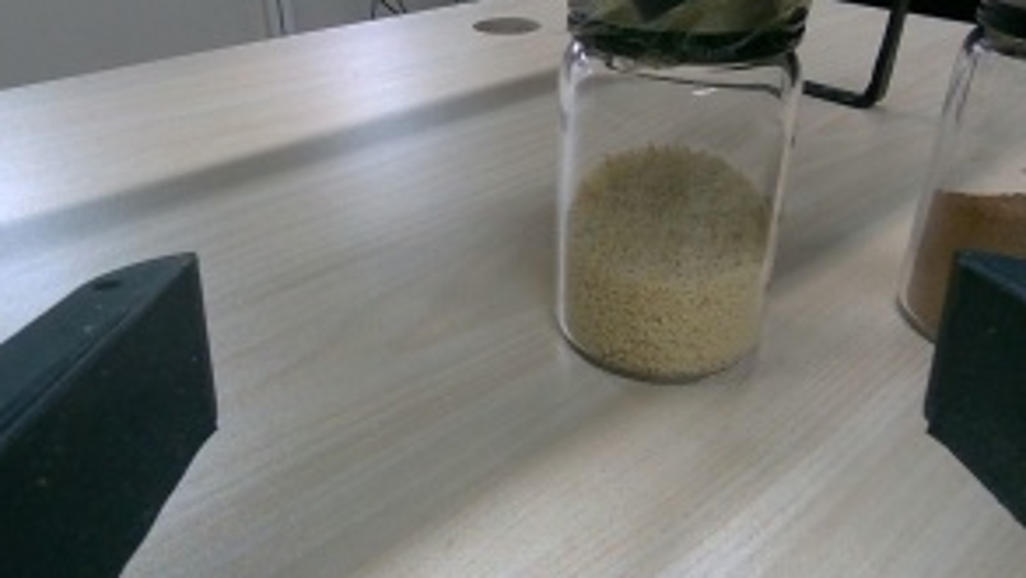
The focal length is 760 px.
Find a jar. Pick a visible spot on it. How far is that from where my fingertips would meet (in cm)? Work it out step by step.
Where the fingertips would meet: pixel (571, 271), depth ≈ 11.4 cm
Jar: pixel (681, 85), depth ≈ 16.7 cm
Forward = object depth - fingertip depth = 16.7 - 11.4 = 5.3 cm
Right of the fingertips ≈ 2.9 cm
Down from the fingertips ≈ -3.7 cm
Total distance = √(forward² + right² + down²) = √(5.3² + 2.9² + (-3.7)²) = 7.1 cm
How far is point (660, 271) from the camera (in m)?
0.189
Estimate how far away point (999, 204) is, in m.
0.194
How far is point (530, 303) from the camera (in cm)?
23.8
